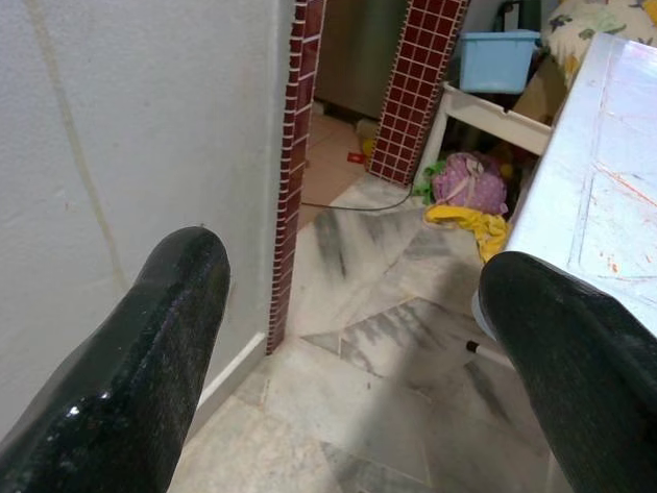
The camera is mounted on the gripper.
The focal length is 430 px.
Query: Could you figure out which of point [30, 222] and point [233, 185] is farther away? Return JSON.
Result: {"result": "point [233, 185]"}
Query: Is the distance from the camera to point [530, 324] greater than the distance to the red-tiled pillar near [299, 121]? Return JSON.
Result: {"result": false}
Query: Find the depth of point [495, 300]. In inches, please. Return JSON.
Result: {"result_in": 3.9}
